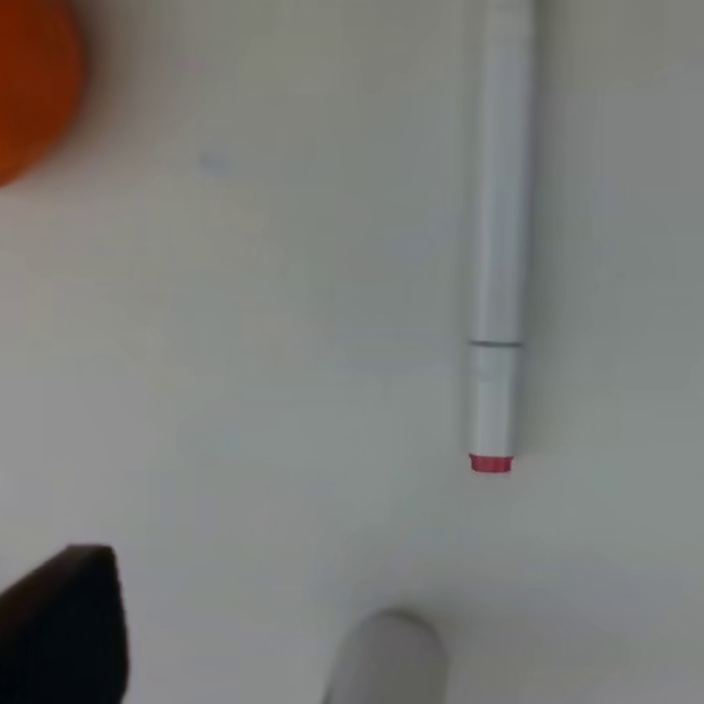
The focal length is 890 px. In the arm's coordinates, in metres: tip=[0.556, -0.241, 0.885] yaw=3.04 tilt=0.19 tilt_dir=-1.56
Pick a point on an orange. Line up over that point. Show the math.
Orange: at (3, 88)
Going straight down, the gripper lands at: (434, 350)
Gap right in the image ≈ -0.101 m
Gap up in the image ≈ 0.069 m
Image right, in the arm's axes = (cos(yaw), sin(yaw)) = (cos(3.04), sin(3.04)) = (-0.995, 0.101)
Image up, in the arm's axes = (-sin(yaw), cos(yaw)) = (-0.101, -0.995)
Move = gap right × image right + gap up × image up = -0.101 × (-0.995, 0.101) + 0.069 × (-0.101, -0.995) = (0.094, -0.079) m
New position = tip + move = (0.556, -0.241) + (0.094, -0.079) = (0.650, -0.320) m
Length of the move = √(0.094² + (-0.079)²) = 0.123 m
Lined up before moving (within 0.02 m)? 0.123 ≥ 0.02, so no
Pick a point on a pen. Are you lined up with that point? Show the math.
Pen: at (500, 236)
Going straight down, the gripper lands at: (434, 350)
Gap right in the image ≈ 0.018 m
Gap up in the image ≈ 0.035 m
Image right, in the arm's axes = (cos(yaw), sin(yaw)) = (cos(3.04), sin(3.04)) = (-0.995, 0.101)
Image up, in the arm's axes = (-sin(yaw), cos(yaw)) = (-0.101, -0.995)
Move = gap right × image right + gap up × image up = 0.018 × (-0.995, 0.101) + 0.035 × (-0.101, -0.995) = (-0.021, -0.033) m
New position = tip + move = (0.556, -0.241) + (-0.021, -0.033) = (0.535, -0.274) m
Length of the move = √((-0.021)² + (-0.033)²) = 0.039 m
Lined up (within 0.02 m)? 0.039 ≥ 0.02, so no
